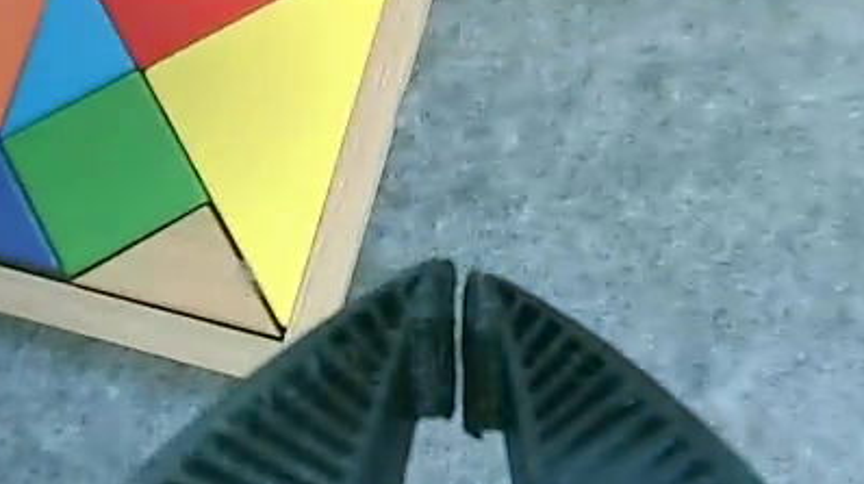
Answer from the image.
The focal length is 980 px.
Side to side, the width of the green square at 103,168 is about 3.5 cm.
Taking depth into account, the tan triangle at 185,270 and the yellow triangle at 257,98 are 4.3 cm apart.
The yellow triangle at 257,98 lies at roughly 23.1 cm from the camera.
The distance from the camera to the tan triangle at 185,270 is 22.6 cm.
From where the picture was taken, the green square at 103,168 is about 22.7 cm away.
